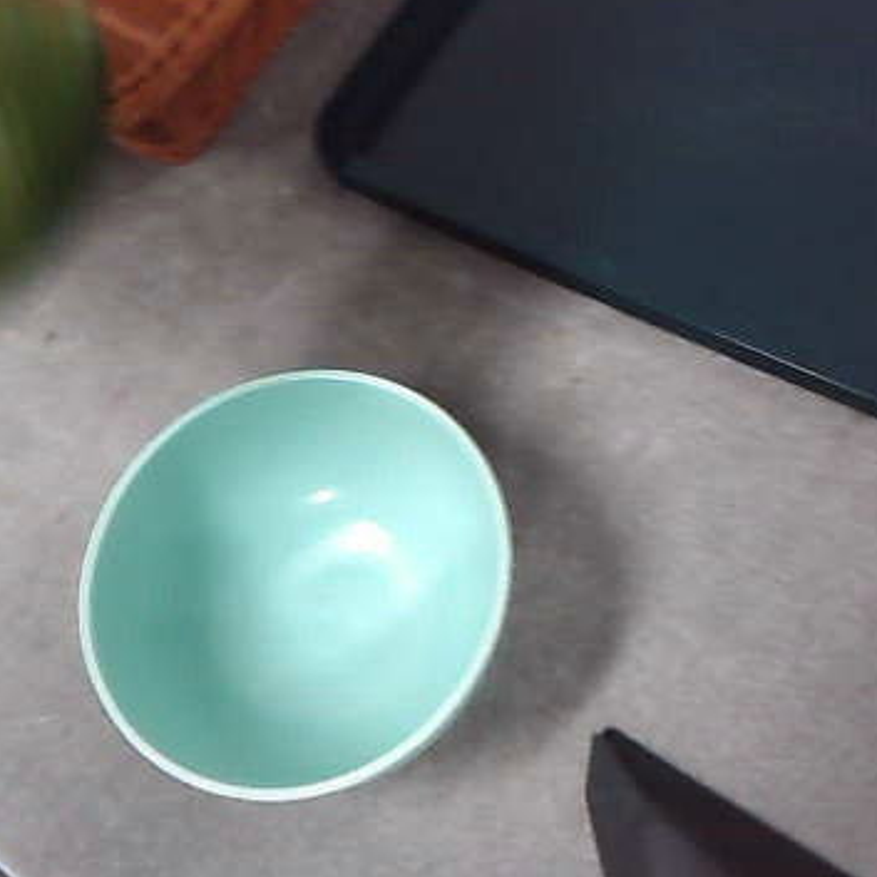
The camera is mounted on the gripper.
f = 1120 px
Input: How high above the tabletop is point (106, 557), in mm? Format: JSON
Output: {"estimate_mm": 55}
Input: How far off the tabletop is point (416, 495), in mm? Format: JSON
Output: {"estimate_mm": 23}
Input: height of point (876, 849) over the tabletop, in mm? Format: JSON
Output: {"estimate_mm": 0}
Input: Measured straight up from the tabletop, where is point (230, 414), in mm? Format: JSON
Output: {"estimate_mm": 52}
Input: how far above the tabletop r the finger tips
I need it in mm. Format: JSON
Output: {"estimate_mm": 204}
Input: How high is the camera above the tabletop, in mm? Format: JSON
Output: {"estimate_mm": 322}
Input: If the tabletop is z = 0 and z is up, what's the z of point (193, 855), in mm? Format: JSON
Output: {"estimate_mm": 0}
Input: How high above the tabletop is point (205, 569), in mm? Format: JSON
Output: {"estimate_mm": 21}
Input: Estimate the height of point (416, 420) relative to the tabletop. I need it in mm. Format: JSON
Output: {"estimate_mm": 50}
